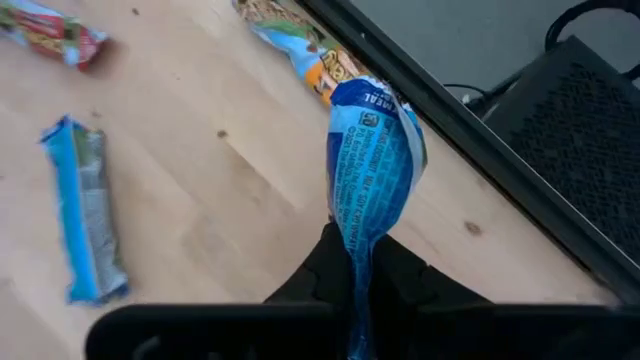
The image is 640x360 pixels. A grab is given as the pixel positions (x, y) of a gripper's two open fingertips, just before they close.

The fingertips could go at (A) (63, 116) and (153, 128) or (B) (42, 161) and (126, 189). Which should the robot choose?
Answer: B

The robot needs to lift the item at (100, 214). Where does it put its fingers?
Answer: [[48, 210], [140, 220]]

